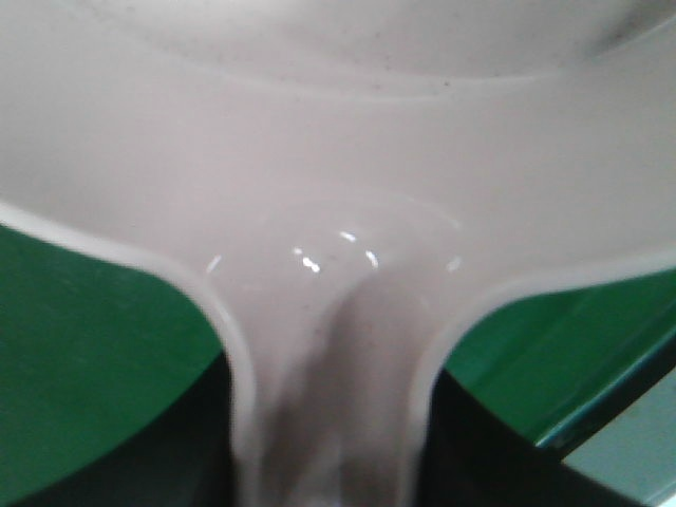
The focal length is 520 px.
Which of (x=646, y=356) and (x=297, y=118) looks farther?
(x=646, y=356)

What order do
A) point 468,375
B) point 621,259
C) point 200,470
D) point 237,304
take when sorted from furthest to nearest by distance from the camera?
point 468,375 → point 621,259 → point 237,304 → point 200,470

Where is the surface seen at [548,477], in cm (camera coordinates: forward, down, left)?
(6.1, 2.9, -2.6)

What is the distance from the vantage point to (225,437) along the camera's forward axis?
7.2 cm

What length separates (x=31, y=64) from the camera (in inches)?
4.44

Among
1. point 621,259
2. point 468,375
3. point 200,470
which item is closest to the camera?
point 200,470

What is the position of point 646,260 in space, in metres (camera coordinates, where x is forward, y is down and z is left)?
(0.151, 0.008, -0.094)

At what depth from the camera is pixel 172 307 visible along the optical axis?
0.177 meters

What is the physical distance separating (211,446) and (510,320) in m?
0.132

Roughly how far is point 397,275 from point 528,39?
64mm

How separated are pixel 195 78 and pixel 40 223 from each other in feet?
0.204

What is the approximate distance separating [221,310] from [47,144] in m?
0.050

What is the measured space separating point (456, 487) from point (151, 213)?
0.263ft

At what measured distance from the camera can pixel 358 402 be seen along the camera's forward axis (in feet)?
0.320

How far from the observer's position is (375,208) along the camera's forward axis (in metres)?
0.118

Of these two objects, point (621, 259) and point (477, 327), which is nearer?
point (621, 259)

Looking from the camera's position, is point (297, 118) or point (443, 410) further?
point (297, 118)

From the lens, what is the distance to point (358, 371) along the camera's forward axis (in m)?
0.100

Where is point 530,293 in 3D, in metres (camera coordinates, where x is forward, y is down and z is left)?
(0.173, 0.020, -0.069)

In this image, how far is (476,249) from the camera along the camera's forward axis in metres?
0.113

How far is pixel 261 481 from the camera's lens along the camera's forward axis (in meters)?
0.083

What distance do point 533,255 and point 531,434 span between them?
0.116 meters

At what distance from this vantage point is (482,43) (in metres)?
0.124
